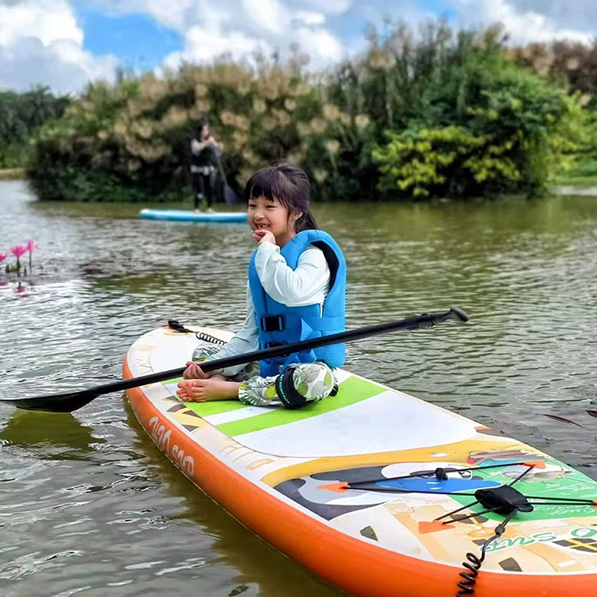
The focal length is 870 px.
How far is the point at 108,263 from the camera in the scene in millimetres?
10102

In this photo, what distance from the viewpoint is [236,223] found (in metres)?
15.0

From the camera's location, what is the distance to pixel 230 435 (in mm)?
3348

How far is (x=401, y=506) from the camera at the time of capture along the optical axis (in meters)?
2.61

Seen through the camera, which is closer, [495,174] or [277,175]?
[277,175]

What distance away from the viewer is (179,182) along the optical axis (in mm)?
22391

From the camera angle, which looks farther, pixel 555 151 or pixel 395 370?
pixel 555 151

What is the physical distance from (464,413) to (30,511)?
7.19 feet

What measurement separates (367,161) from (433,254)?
1088 centimetres

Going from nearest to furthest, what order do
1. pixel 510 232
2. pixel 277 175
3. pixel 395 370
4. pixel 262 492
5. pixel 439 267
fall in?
pixel 262 492, pixel 277 175, pixel 395 370, pixel 439 267, pixel 510 232

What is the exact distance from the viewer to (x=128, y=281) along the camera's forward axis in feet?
28.8

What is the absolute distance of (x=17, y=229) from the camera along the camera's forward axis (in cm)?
1432

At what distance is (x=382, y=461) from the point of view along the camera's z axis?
9.77 ft

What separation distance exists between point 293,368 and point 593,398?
1.93 metres

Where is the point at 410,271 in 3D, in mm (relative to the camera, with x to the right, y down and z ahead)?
(1168, -285, 9070)

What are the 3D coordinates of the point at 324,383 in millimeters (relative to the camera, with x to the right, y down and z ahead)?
(106, 352, 3568)

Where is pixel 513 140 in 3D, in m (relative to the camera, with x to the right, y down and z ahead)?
(5.04, -3.71, 20.34)

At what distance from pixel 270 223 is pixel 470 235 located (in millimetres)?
9268

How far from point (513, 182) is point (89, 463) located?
18.9m

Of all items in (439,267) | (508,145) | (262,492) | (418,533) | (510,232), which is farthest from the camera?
(508,145)

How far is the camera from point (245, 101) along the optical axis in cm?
2114

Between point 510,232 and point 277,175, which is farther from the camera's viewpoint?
point 510,232

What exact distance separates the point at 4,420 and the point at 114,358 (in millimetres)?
1251
